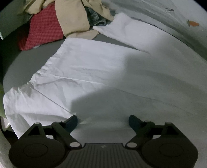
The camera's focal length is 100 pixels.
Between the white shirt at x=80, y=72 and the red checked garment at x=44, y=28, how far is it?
Roughly 27.6 centimetres.
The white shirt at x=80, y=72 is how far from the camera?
Roughly 20.5 centimetres.
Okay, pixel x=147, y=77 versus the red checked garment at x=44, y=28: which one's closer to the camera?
Pixel x=147, y=77.
